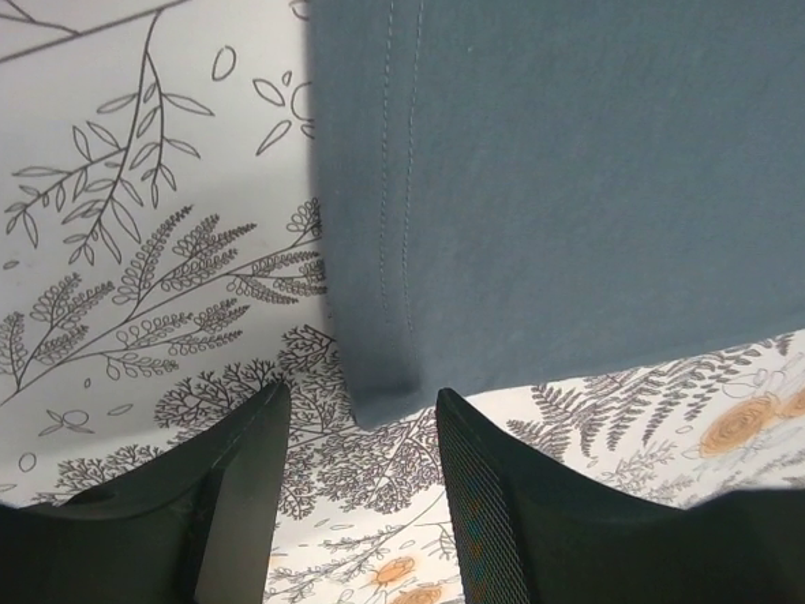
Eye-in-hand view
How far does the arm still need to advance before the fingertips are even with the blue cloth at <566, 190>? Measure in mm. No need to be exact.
33 mm

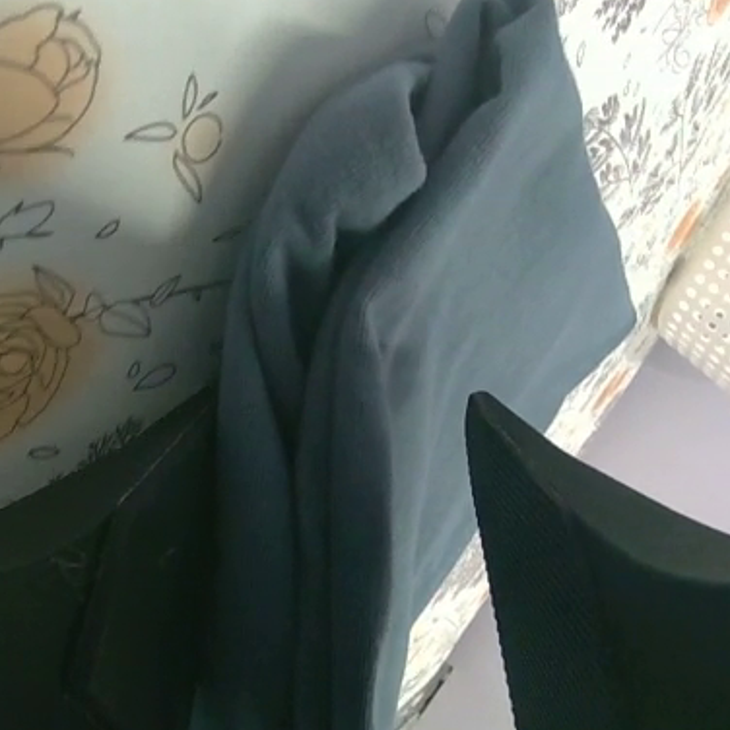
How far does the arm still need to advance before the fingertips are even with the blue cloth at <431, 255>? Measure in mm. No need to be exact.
14 mm

